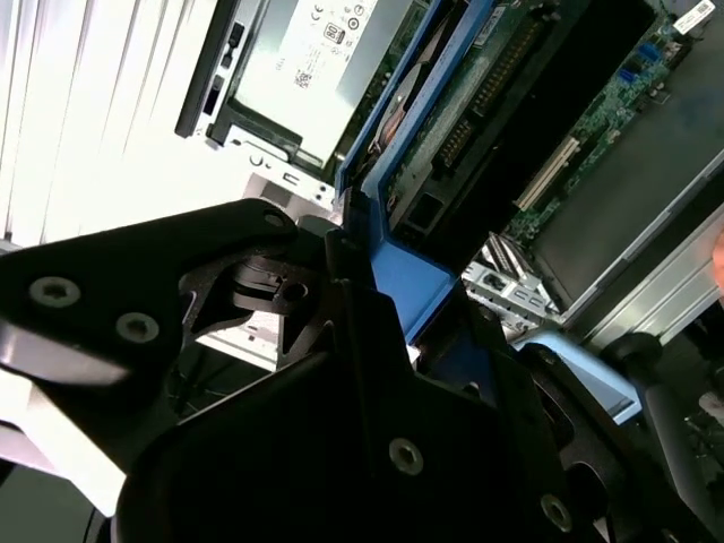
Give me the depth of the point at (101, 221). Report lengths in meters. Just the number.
0.525
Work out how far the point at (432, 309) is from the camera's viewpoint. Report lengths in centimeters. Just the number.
13.3
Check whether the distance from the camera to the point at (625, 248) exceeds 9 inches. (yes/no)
Yes
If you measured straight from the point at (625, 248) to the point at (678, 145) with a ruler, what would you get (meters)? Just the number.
0.095
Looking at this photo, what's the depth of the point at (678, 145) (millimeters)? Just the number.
353
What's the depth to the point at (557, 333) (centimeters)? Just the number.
56.3
